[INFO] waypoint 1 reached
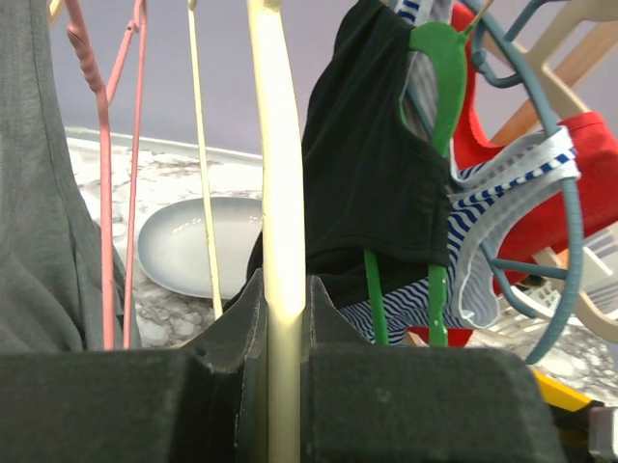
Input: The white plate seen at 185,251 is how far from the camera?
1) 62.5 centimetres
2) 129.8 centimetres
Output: 1)
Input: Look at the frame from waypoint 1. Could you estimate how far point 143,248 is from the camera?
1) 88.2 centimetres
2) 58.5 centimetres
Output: 2)
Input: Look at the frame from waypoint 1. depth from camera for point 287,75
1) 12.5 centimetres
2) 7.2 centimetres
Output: 1)
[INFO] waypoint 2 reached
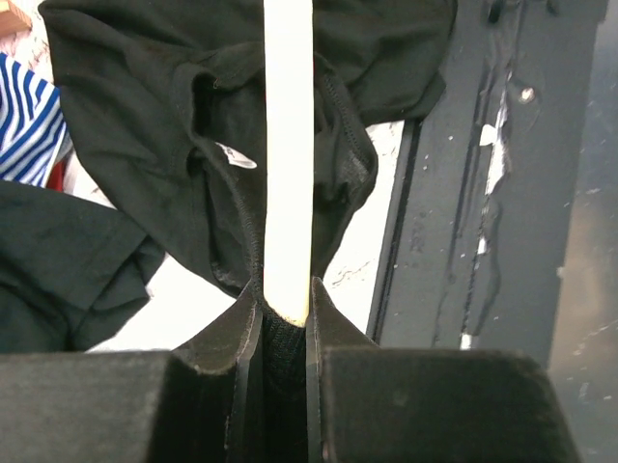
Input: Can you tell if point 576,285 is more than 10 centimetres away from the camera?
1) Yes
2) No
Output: 1)
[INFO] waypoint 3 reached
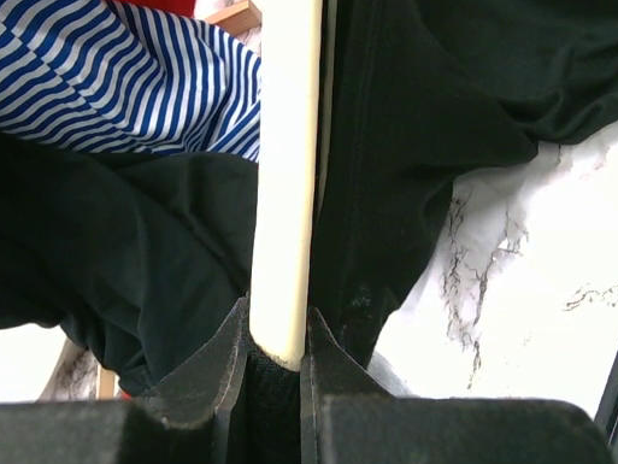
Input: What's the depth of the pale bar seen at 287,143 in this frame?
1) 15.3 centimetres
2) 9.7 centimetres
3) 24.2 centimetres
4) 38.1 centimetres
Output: 2)
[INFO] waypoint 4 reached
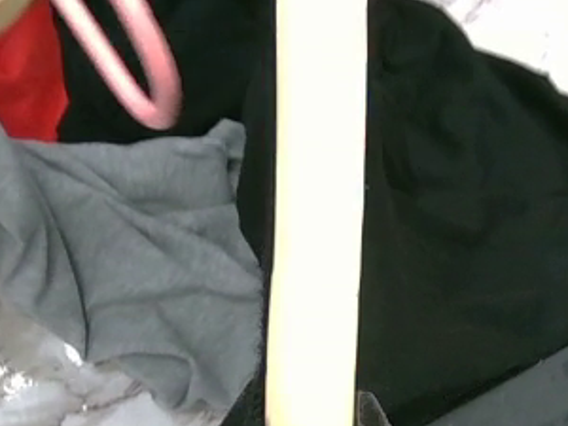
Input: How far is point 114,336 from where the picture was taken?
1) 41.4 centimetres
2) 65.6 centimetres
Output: 1)
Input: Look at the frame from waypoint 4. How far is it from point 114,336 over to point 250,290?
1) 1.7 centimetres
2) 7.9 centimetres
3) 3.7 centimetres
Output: 2)
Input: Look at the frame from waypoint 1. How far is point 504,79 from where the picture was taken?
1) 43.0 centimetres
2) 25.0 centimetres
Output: 2)
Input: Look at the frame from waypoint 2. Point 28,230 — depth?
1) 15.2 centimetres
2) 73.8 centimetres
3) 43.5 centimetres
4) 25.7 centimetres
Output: 4)
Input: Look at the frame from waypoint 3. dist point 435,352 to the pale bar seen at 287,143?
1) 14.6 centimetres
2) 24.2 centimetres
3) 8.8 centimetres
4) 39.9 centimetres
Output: 2)
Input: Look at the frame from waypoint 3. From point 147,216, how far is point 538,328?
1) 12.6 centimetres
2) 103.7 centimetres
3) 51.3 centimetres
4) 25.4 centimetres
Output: 4)
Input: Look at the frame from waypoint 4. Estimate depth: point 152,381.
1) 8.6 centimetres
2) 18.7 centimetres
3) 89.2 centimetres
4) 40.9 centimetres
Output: 4)
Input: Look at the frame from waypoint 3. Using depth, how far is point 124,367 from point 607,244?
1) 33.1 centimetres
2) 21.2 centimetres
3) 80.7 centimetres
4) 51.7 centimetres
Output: 1)
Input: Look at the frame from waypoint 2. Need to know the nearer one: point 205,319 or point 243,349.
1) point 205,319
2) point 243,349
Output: 2)
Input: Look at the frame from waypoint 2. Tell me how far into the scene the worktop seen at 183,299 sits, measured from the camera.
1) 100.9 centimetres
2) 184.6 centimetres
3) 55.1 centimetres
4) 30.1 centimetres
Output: 4)
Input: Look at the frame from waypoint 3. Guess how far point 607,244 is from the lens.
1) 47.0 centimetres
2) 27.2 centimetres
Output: 2)
